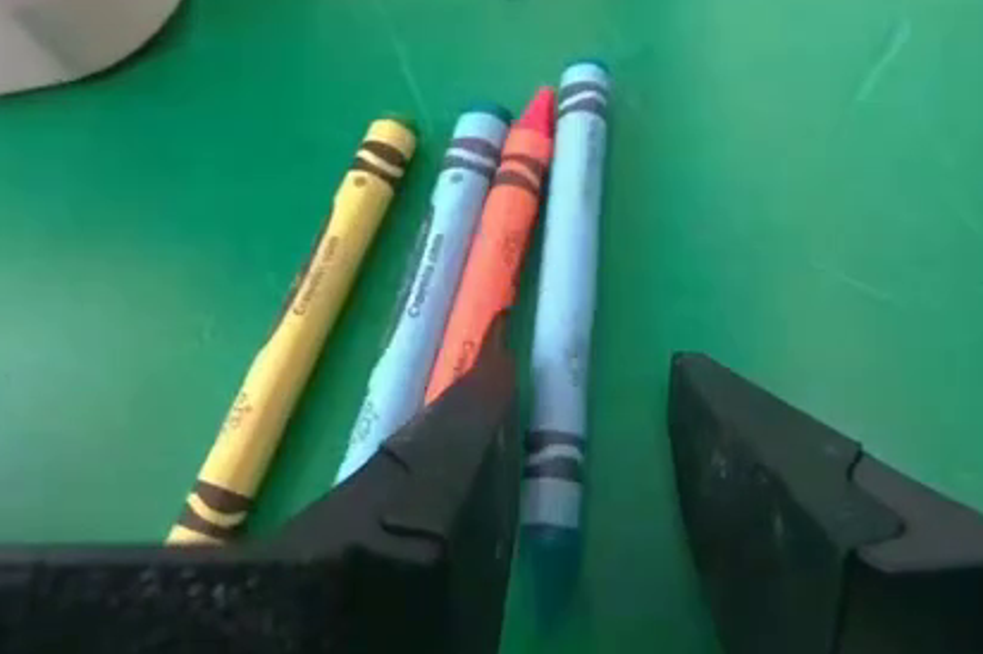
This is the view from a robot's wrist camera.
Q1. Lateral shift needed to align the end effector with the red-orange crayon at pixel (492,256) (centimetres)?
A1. About 1.5 centimetres left, I think.

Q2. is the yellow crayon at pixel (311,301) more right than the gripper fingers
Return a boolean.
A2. false

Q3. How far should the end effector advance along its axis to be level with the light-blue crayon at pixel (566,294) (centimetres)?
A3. 0.7 centimetres from the fingertips.

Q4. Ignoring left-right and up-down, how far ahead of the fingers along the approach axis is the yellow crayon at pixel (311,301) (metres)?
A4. The yellow crayon at pixel (311,301): 0.013 metres.

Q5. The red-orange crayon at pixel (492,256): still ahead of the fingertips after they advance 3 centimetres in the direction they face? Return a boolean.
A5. false

